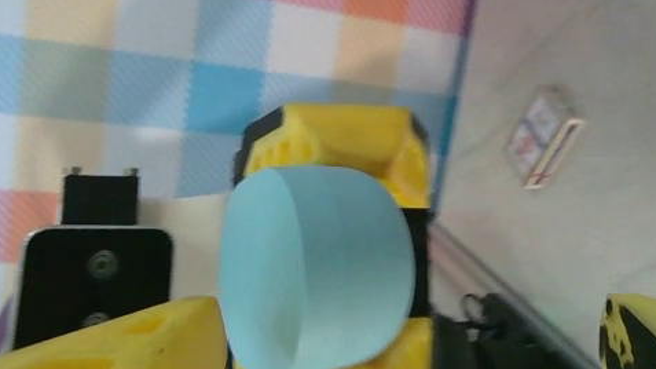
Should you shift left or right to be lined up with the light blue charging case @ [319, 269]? Measured against the claw, the light blue charging case @ [319, 269] lies left.
